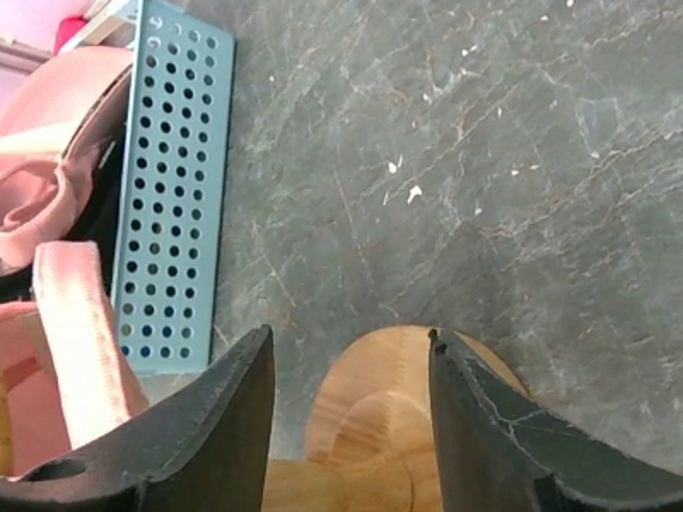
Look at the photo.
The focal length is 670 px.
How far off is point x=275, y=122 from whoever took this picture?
47.7 centimeters
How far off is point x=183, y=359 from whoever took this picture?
49.5 centimeters
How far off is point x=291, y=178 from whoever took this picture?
45.3 centimeters
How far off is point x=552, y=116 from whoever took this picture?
29.5 centimeters
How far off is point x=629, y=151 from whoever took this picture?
26.4 centimeters
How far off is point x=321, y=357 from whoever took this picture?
40.5 centimeters
